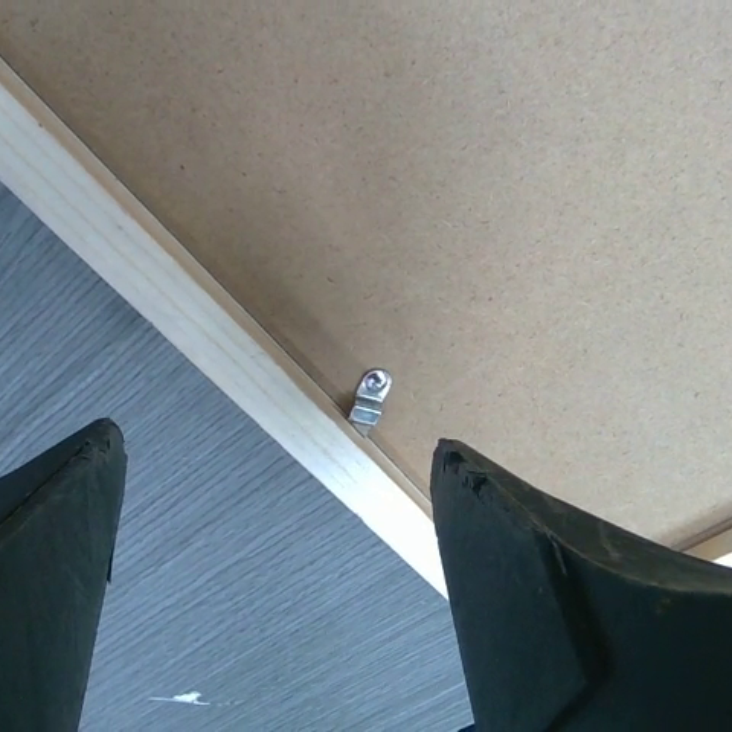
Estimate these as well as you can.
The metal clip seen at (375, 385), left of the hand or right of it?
right

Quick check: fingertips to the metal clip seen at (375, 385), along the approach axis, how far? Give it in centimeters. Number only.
2.6

